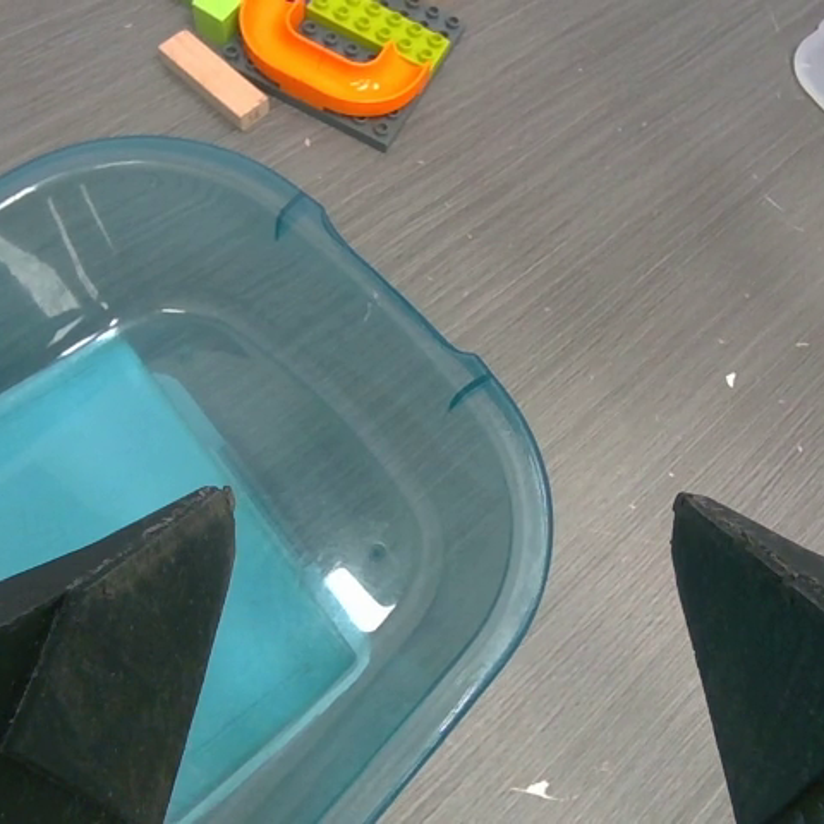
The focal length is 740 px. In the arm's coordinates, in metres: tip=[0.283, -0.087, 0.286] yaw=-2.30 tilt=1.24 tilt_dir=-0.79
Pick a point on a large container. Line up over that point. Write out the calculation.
Large container: pixel (198, 352)
Spot straight below the gripper: (378, 628)
Gap right in the image ≈ -0.099 m
Gap up in the image ≈ 0.127 m
Image right, in the arm's axes = (cos(yaw), sin(yaw)) = (cos(-2.30), sin(-2.30)) = (-0.666, -0.746)
Image up, in the arm's axes = (-sin(yaw), cos(yaw)) = (0.746, -0.666)
Move = gap right × image right + gap up × image up = -0.099 × (-0.666, -0.746) + 0.127 × (0.746, -0.666) = (0.161, -0.011) m
New position = tip + move = (0.283, -0.087) + (0.161, -0.011) = (0.444, -0.098) m
Distance to move = √(0.161² + (-0.011)²) = 0.161 m
Lined up already (within 0.02 m)? 0.161 ≥ 0.02, so no
